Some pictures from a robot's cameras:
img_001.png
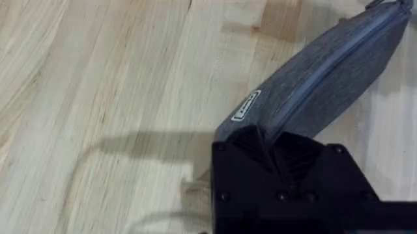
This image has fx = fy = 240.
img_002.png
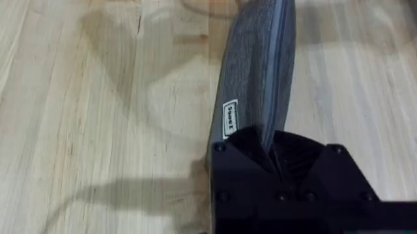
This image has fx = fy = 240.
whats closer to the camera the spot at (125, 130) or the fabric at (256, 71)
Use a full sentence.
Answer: Checking the spot at (125, 130) against the fabric at (256, 71), the one with less depth is the fabric at (256, 71).
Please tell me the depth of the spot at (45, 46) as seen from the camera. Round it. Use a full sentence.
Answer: The spot at (45, 46) is at a depth of 0.28 m.
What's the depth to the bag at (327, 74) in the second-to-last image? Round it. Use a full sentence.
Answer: Seen from the camera, the bag at (327, 74) in the second-to-last image lies at a depth of 0.19 m.
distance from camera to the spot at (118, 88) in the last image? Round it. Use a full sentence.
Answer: The spot at (118, 88) in the last image appears at a camera distance of 0.28 m.
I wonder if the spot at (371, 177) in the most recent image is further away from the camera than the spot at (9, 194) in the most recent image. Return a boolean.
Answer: True
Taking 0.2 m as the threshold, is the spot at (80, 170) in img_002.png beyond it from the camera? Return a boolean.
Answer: True
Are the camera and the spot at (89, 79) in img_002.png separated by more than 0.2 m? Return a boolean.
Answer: True
